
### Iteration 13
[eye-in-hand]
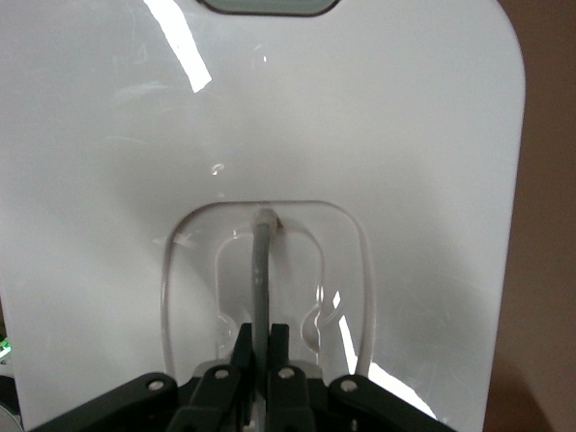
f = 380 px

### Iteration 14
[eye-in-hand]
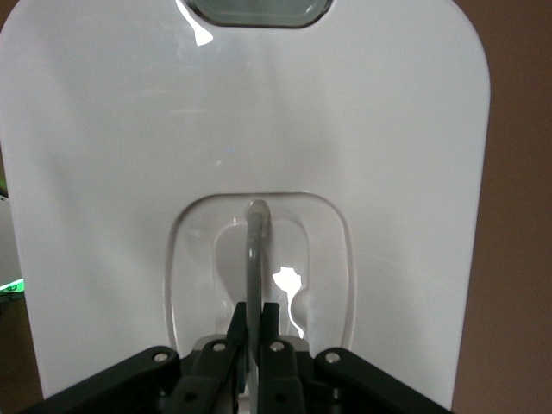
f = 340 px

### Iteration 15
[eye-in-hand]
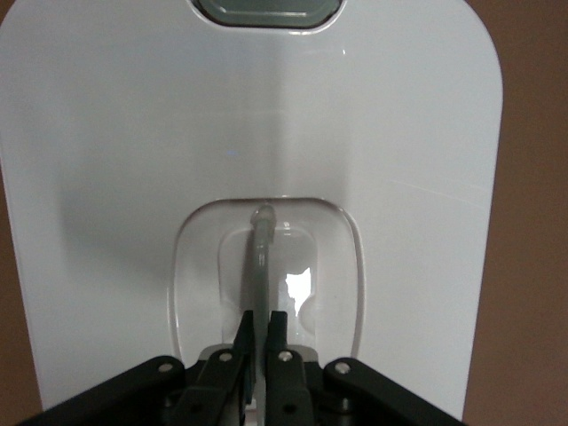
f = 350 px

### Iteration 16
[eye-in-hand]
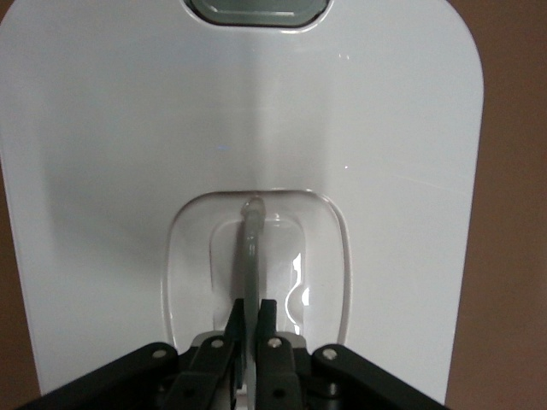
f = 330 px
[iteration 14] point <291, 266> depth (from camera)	19 cm.
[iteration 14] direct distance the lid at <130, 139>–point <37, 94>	4 cm.
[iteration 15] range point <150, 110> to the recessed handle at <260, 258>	9 cm.
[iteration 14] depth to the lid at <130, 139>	17 cm.
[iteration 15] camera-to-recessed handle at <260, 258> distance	17 cm.
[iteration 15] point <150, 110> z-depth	17 cm.
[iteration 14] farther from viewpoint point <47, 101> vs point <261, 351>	Point <47, 101>.
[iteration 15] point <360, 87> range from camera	18 cm.
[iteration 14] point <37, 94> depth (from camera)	15 cm.
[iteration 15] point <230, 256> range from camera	19 cm.
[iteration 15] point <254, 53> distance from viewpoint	17 cm.
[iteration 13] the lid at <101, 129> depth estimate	16 cm.
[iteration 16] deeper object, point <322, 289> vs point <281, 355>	Point <322, 289>.
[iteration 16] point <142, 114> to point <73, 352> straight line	15 cm.
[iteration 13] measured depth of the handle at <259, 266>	15 cm.
